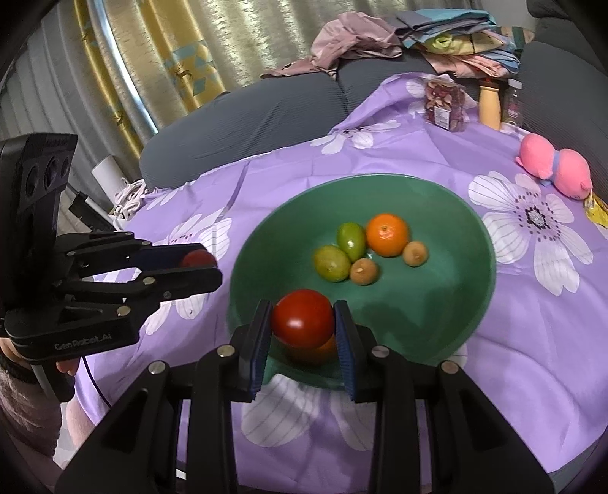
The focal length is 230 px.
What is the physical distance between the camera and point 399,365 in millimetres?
68

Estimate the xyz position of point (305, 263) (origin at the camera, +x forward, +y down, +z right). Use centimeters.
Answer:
(25.7, 1.6, 0.0)

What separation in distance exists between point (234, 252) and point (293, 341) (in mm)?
221

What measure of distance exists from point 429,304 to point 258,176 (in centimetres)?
42.6

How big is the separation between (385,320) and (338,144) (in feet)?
1.294

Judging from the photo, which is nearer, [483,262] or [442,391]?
[442,391]

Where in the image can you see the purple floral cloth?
(513,342)

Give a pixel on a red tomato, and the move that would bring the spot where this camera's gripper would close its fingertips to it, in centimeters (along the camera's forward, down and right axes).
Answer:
(303, 318), offset (-2.7, -0.5, -0.2)

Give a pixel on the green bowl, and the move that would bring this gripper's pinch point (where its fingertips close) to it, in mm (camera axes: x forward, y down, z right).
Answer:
(437, 304), offset (50, 13, 116)

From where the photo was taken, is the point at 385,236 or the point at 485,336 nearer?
the point at 485,336

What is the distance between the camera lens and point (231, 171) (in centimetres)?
56.5

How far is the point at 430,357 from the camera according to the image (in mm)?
93

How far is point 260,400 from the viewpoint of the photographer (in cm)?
14.7

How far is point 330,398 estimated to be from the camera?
0.144 m

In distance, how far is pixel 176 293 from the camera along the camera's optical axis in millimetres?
115

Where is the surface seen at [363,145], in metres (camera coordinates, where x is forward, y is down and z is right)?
(0.424, -0.205, 0.116)

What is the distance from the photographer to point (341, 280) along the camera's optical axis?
22.8 cm

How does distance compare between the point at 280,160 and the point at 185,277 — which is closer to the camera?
the point at 185,277

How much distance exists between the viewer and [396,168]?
1.064 feet

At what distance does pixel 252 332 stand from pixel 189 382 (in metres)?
0.034
